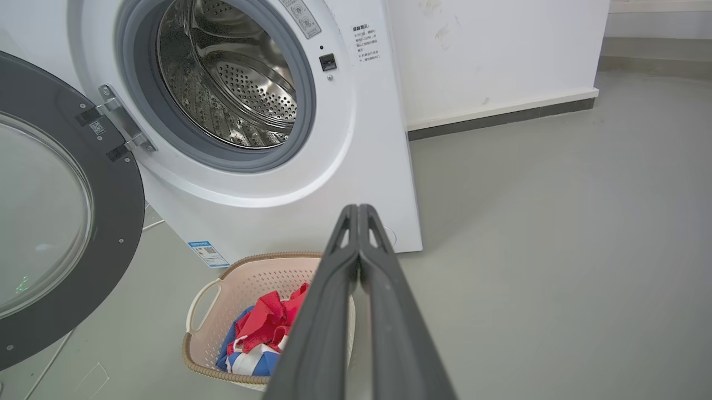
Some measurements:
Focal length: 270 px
### How far apart are point (58, 189) and the door at (61, 223) in real space, point to point in inches? A rough figure will do.
2 in

### Identify the one closer to the camera: the door at (61, 223) or point (140, 123).
the door at (61, 223)

### How far back from the lens is point (475, 222) in inches? A rough figure will do.
29 in

### Please determine how far apart point (623, 252) and point (140, 123) are. Report lengths in inches. A rough figure will do.
40 in

### Let me know the depth of point (637, 125). Report lengths in inches. A rough figure will do.
33 in

### For the log: distance between point (637, 125) and point (475, 222) in inches? A rough figure will do.
26 in

